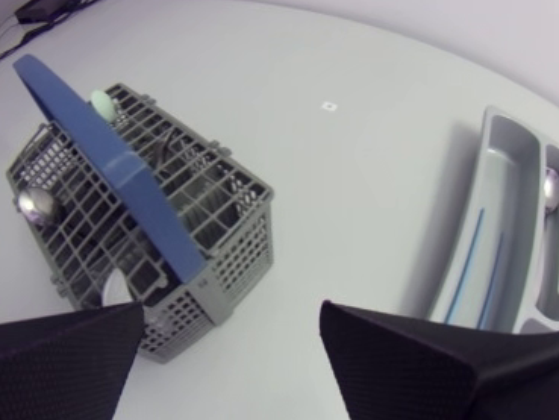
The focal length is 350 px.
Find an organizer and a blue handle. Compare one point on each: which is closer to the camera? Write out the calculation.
Organizer: pixel (106, 235), depth ≈ 22.1 cm
Blue handle: pixel (65, 109), depth ≈ 14.9 cm
Compare the depths: 14.9 < 22.1
Answer: blue handle
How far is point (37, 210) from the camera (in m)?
0.213
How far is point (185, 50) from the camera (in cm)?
54.7
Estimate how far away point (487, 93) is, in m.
0.412
